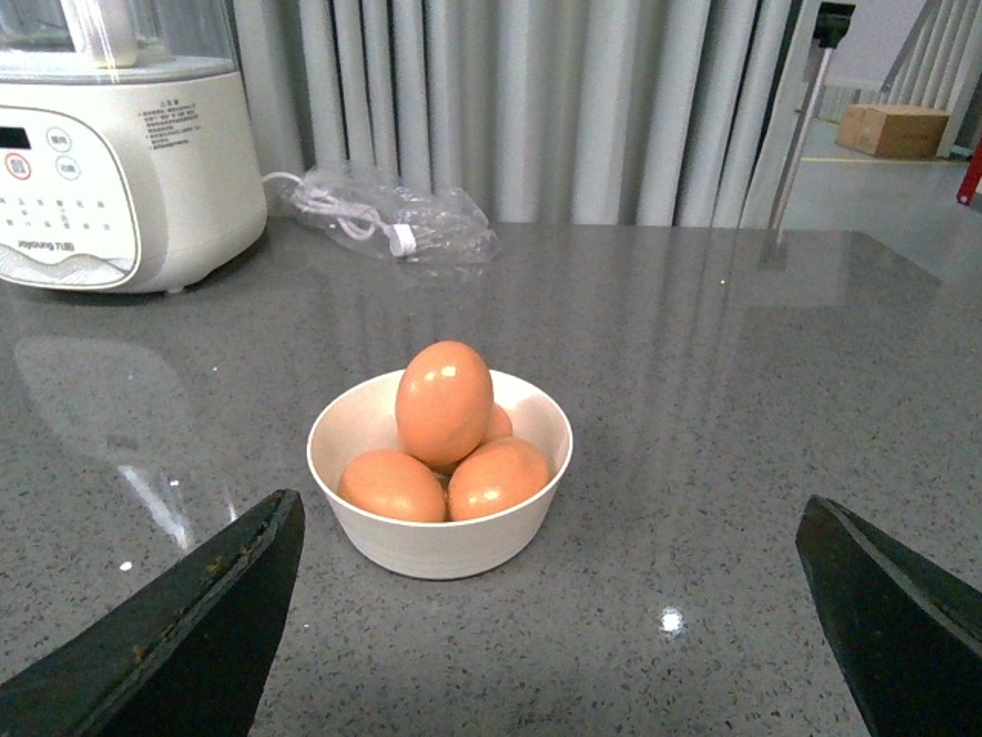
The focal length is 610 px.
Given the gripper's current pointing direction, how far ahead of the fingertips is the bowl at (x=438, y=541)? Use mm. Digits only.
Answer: 97
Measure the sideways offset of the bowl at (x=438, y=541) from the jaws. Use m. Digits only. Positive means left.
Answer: 0.029
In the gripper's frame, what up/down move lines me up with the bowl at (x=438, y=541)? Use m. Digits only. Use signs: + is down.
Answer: 0.104
